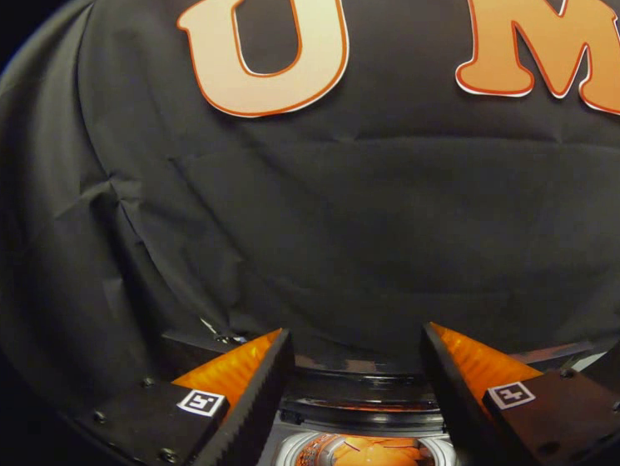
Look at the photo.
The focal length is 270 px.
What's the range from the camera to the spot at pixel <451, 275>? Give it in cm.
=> Approx. 50.3 cm
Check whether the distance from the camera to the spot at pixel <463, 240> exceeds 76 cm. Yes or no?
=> No
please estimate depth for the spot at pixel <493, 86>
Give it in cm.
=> Approx. 26.6 cm
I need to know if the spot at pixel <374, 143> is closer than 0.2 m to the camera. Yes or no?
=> No
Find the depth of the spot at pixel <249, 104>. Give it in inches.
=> Approx. 16.2 in
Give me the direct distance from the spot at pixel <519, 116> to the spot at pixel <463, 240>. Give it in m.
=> Approx. 0.277 m
